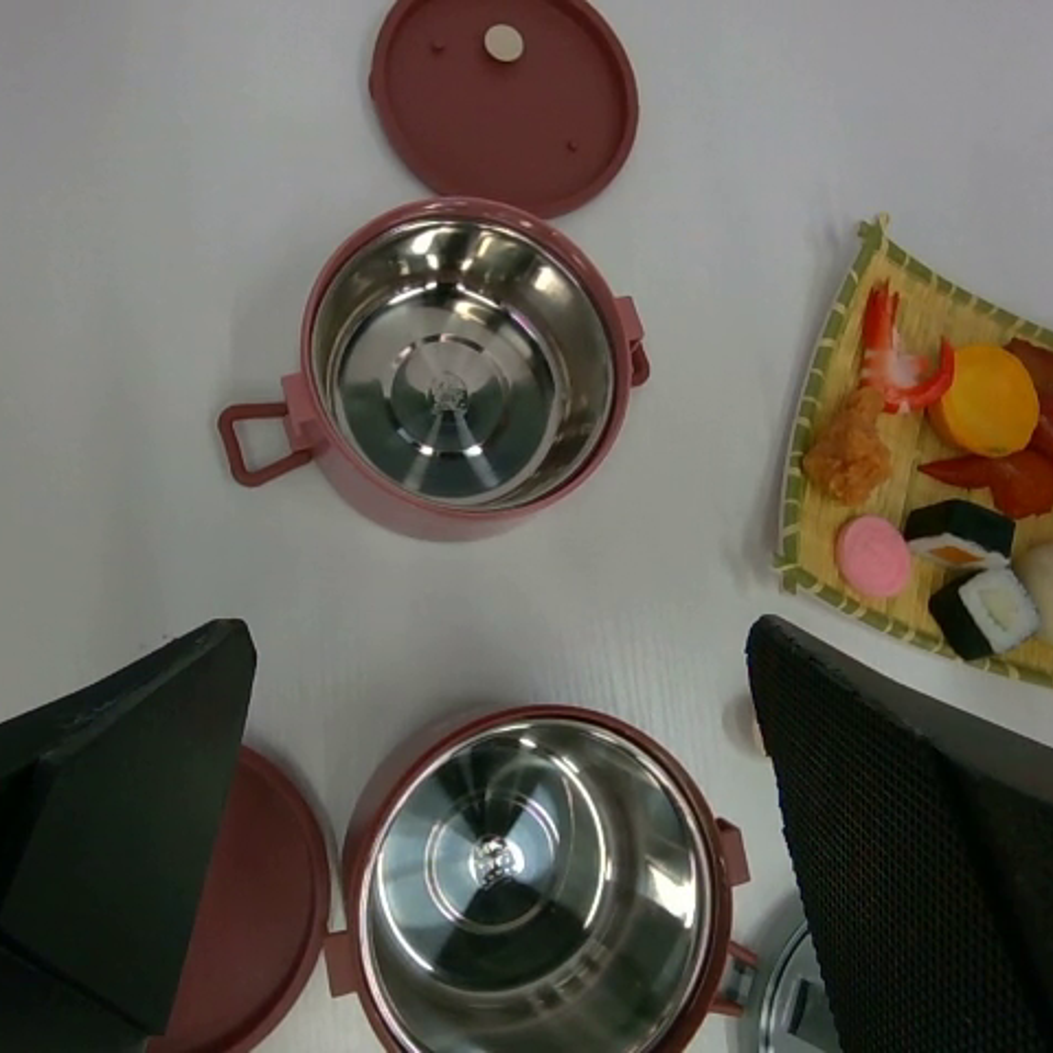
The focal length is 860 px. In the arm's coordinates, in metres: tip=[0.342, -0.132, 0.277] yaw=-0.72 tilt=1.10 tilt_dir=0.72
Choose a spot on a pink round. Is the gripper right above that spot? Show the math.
Pink round: pixel (874, 553)
Where the gripper would land: (365, 685)
Gap right in the picture ~ 0.263 m
Gap up in the picture ~ 0.069 m
Picture right, in the arm's axes = (cos(yaw), sin(yaw)) = (cos(-0.72), sin(-0.72)) = (0.752, -0.659)
Picture up, in the arm's axes = (-sin(yaw), cos(yaw)) = (0.659, 0.752)
Move = gap right * picture right + gap up * picture up = 0.263 * (0.752, -0.659) + 0.069 * (0.659, 0.752) = (0.243, -0.121) m
New position = tip + move = (0.342, -0.132) + (0.243, -0.121) = (0.585, -0.253) m
Distance to move = sqrt(0.243**2 + (-0.121)**2) = 0.271 m
Lined up (within 0.02 m)? 0.271 >= 0.02, so no
